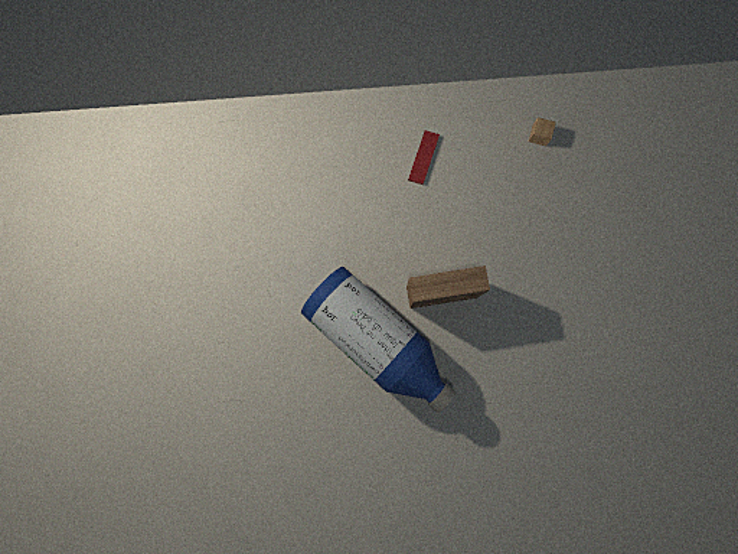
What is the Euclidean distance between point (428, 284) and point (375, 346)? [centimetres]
8.3
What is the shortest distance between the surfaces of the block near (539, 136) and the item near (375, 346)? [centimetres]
26.7
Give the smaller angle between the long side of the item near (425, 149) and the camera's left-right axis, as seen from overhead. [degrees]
71
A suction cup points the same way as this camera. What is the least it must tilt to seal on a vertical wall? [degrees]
80
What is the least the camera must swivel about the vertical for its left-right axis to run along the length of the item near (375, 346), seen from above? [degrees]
42
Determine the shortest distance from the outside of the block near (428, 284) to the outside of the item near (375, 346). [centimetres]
1.7
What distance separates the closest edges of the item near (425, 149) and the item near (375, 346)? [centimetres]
13.7
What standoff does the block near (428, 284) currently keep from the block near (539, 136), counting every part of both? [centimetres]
18.1
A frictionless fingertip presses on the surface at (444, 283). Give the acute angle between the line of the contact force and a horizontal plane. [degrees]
90
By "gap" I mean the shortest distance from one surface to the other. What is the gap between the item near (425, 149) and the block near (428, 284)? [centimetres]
12.0
